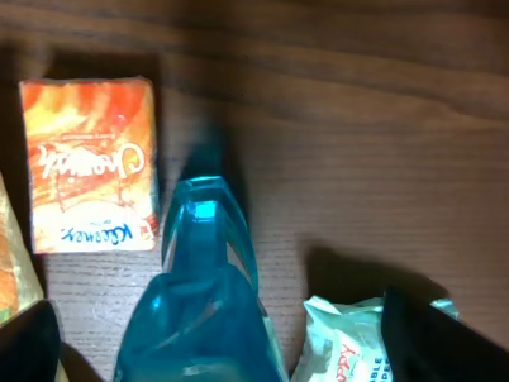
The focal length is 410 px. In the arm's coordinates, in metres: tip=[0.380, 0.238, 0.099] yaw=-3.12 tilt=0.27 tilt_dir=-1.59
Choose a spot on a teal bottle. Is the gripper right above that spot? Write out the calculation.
Teal bottle: pixel (200, 362)
Where the gripper would land: (208, 329)
Gap right in the image ≈ -0.002 m
Gap up in the image ≈ 0.005 m, ignoring height (the point only appears below the landing spot because of the viewpoint)
Image right, in the arm's axes = (cos(yaw), sin(yaw)) = (cos(-3.12), sin(-3.12)) = (-1.000, -0.022)
Image up, in the arm's axes = (-sin(yaw), cos(yaw)) = (0.022, -1.000)
Move = gap right * image right + gap up * image up = -0.002 * (-1.000, -0.022) + 0.005 * (0.022, -1.000) = (0.002, -0.005) m
Target = tip + move = (0.380, 0.238) + (0.002, -0.005) = (0.382, 0.233) m
Length of the move = sqrt(0.002^2 + (-0.005)^2) = 0.005 m
Lined up (within 0.02 m)? 0.005 < 0.02, so yes
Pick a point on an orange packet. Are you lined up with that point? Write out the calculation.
Orange packet: pixel (90, 128)
Where the gripper would land: (208, 329)
Gap right in the image ≈ -0.047 m
Gap up in the image ≈ 0.044 m
Image right, in the arm's axes = (cos(yaw), sin(yaw)) = (cos(-3.12), sin(-3.12)) = (-1.000, -0.022)
Image up, in the arm's axes = (-sin(yaw), cos(yaw)) = (0.022, -1.000)
Move = gap right * image right + gap up * image up = -0.047 * (-1.000, -0.022) + 0.044 * (0.022, -1.000) = (0.048, -0.043) m
Target = tip + move = (0.380, 0.238) + (0.048, -0.043) = (0.428, 0.195) m
Length of the move = sqrt(0.048^2 + (-0.043)^2) = 0.064 m
Lined up (within 0.02 m)? 0.064 >= 0.02, so no
